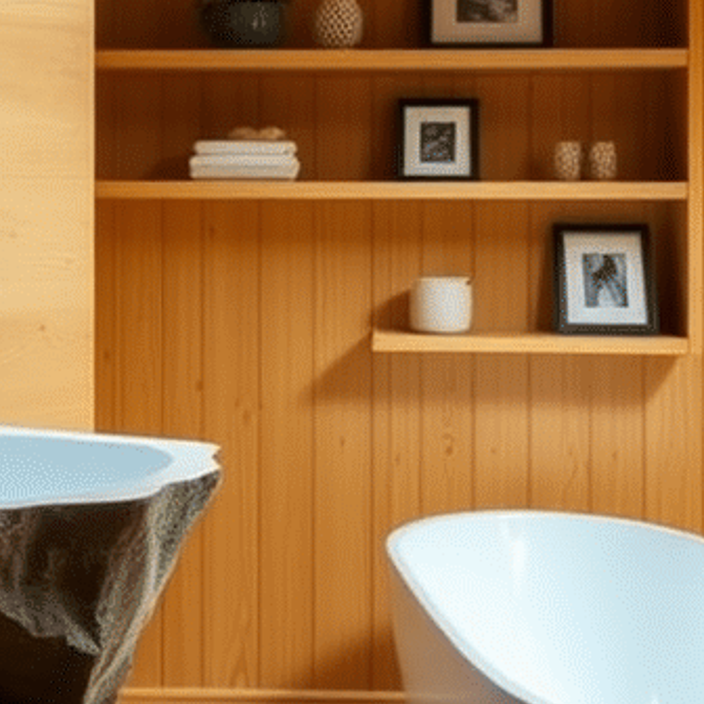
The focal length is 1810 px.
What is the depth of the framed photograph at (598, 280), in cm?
419.1
